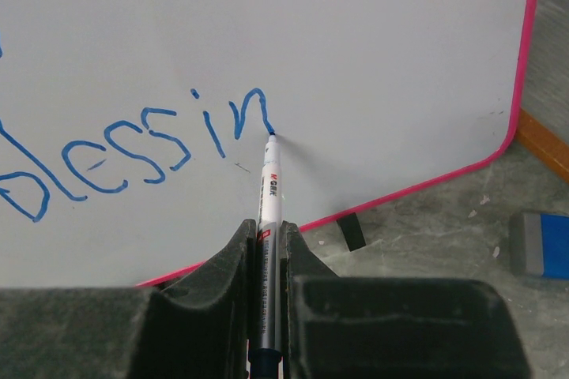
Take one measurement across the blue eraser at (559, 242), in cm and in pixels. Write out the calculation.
Physical size ≈ 4.4 cm
Edges: (556, 280), (562, 214)
Size in the image = √((562 − 556)² + (280 − 214)²) = 66 px
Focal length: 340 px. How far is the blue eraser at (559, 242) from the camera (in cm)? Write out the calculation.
Distance = focal length × physical size / size in the image = 340 × 4.4 / 66 = 22.7 cm
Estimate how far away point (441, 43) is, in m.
0.163
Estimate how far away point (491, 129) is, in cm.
19.8
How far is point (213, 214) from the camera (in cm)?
21.1
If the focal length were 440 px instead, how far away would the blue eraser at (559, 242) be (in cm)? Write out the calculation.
Distance = focal length × physical size / size in the image = 440 × 4.4 / 66 = 29.3 cm
